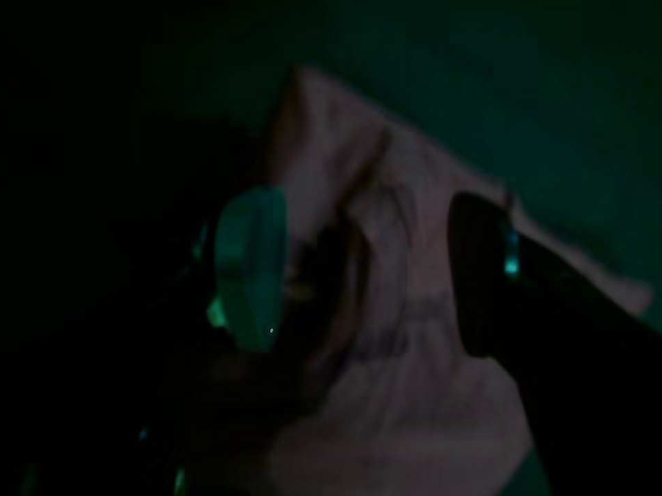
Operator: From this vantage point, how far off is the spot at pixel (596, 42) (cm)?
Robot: About 15.3 centimeters from the camera.
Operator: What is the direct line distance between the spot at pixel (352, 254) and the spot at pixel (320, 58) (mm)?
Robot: Just about 84 millimeters.
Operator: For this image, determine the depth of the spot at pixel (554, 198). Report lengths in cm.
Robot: Looks like 17.7 centimeters.
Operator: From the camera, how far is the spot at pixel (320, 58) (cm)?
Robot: I'd say 15.7 centimeters.
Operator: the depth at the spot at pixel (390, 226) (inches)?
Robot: It's 6.8 inches away.
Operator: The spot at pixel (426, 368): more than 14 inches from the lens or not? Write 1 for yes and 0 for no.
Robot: 0
